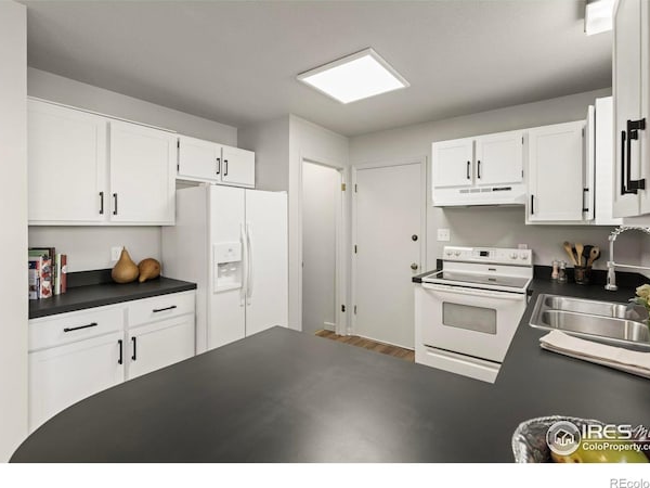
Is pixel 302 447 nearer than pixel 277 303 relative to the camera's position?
Yes

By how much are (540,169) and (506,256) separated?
2.59 ft

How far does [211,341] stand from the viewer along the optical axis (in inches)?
100

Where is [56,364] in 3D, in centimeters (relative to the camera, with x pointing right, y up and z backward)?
(-153, -69, -193)

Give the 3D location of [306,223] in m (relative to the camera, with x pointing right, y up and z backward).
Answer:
(-0.23, 0.25, -4.10)

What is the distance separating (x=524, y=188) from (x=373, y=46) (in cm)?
161

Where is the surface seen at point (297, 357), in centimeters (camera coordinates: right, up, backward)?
(-9, -39, -113)

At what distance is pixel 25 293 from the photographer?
175 centimetres

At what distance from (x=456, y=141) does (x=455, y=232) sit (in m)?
0.90

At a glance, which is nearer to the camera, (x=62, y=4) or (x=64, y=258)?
(x=62, y=4)

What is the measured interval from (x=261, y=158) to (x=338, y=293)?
1834mm

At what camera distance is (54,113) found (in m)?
2.14

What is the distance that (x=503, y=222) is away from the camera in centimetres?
304

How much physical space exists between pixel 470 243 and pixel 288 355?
2.63 m

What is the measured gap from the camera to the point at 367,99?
287cm

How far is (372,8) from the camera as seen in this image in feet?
5.48

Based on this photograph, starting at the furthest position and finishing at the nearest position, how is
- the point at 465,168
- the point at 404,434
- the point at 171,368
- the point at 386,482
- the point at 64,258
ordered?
1. the point at 465,168
2. the point at 64,258
3. the point at 171,368
4. the point at 404,434
5. the point at 386,482

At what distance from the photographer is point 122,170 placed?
249 cm

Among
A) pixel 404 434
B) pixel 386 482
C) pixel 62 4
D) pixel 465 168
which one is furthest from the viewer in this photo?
pixel 465 168

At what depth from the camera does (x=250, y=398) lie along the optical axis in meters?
0.85

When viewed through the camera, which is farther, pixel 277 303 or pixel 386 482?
pixel 277 303

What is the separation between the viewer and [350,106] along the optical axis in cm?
305

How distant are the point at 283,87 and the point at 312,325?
2.77 m
